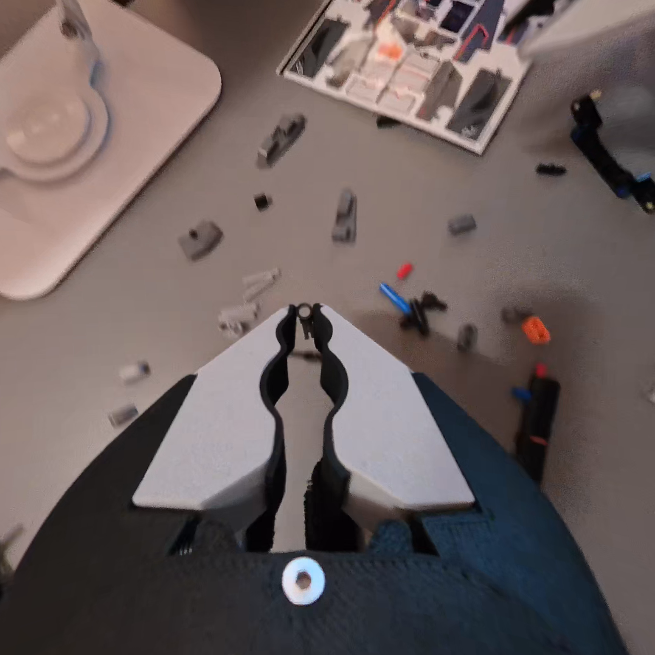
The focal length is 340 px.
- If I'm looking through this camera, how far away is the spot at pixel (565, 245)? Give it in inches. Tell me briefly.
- About 9.0 inches from the camera.
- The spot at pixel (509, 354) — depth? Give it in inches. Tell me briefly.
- Roughly 8.4 inches.
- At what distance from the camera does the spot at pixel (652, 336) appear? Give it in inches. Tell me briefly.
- Roughly 8.5 inches.
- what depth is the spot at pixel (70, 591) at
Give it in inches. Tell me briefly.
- 1.9 inches from the camera.
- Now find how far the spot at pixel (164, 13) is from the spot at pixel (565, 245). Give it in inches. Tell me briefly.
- 13.7 inches
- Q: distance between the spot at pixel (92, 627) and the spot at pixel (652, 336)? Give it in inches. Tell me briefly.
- They're about 11.2 inches apart.
